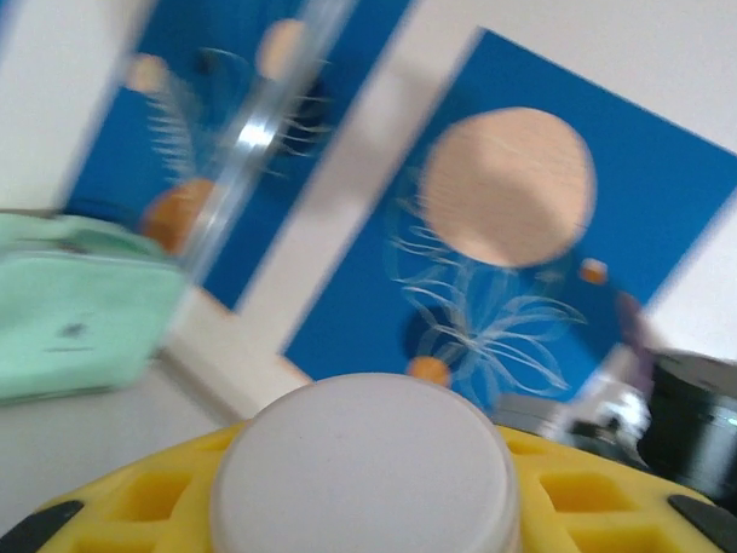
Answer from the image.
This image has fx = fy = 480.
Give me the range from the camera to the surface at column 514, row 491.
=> 6.3 cm
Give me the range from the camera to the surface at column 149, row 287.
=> 63.2 cm
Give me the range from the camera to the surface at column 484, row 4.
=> 69.3 cm
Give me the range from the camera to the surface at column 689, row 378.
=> 25.5 cm
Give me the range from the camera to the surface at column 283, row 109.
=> 80.2 cm
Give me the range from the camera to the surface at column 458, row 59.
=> 70.9 cm
